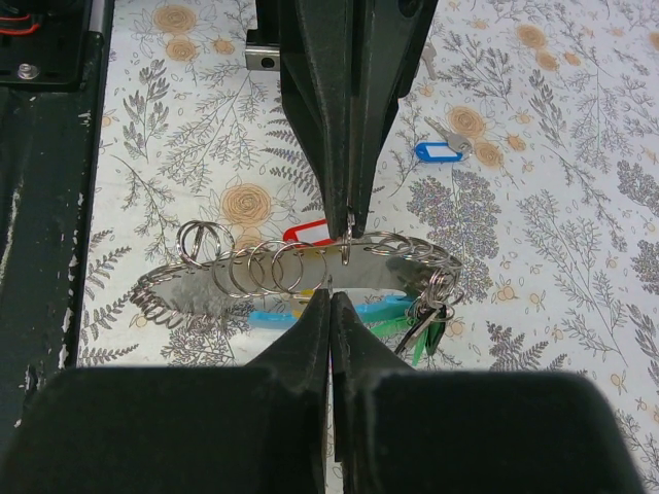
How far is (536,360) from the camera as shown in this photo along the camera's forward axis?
0.316 metres

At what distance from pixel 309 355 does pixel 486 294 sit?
0.277 meters

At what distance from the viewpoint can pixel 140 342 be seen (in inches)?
10.59

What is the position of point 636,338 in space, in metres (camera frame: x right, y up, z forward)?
(0.260, -0.074, 0.342)

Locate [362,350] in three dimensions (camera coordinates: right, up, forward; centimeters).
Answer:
(0.7, -2.2, 9.0)

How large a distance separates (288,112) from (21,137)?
256 millimetres

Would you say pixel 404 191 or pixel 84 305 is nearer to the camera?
pixel 84 305

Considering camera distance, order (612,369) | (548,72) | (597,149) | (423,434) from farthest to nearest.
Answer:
(548,72), (597,149), (612,369), (423,434)

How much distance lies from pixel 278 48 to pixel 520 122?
327 mm

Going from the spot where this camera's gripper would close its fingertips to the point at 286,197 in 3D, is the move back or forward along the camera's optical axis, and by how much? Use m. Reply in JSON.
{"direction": "forward", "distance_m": 0.183}

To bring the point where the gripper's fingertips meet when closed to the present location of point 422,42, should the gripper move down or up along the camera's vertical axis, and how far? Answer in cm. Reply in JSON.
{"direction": "up", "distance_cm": 10.6}

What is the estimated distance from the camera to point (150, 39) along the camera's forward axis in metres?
0.370

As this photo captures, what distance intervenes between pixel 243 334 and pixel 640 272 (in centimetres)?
36.2

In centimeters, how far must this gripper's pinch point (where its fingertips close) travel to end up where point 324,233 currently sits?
17.6

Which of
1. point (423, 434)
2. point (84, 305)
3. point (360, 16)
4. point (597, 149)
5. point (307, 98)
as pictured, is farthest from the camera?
point (597, 149)

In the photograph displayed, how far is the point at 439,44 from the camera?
17.39 inches

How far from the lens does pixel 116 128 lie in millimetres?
328

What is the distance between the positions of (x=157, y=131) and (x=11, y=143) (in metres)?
0.104

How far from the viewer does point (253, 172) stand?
13.20 inches

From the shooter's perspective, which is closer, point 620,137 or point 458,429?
point 458,429

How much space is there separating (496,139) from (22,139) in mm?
415

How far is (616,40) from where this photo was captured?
1.670ft

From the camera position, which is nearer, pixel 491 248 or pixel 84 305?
pixel 84 305

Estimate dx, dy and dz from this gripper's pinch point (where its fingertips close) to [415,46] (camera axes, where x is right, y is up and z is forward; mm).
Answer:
(35, 105, 19)

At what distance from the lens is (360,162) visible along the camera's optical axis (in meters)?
0.139

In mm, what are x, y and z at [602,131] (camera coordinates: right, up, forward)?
(296, 132, 437)

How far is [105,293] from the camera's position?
277mm
